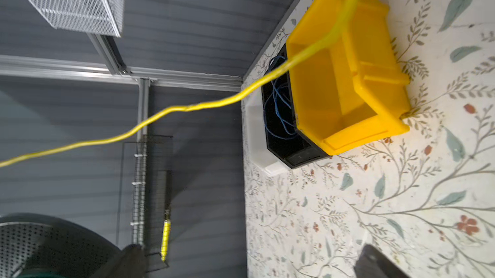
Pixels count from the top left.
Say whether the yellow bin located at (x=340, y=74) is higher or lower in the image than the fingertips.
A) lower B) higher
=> B)
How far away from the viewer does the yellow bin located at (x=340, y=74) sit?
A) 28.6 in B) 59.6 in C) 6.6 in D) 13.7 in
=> D)
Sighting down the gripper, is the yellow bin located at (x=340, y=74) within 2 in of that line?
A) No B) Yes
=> A)
